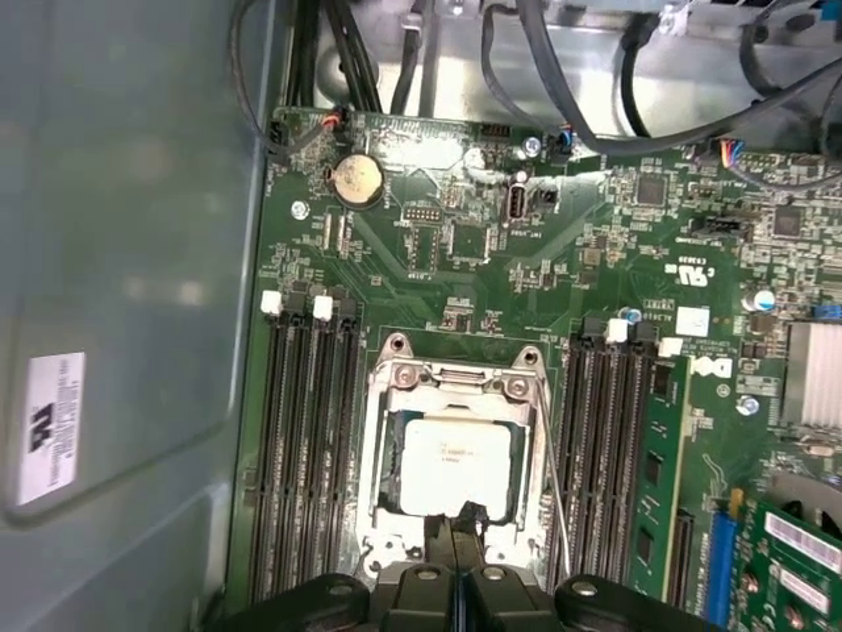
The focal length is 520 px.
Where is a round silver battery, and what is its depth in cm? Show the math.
Location: (357, 178)
Edges: (340, 159), (375, 202)
Apparent size = sqrt((375 - 340)**2 + (202 - 159)**2) = 55 px
True size ~ 2.3 cm
Depth = focal length * true size / apparent size = 520 * 2.3 / 55 = 21.7 cm
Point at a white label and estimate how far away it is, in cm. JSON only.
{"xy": [51, 427], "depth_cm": 11.1}
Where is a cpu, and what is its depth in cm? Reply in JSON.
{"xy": [454, 461], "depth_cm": 21.3}
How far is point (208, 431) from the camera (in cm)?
19.6
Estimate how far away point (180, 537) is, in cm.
18.6
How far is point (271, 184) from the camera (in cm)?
22.3
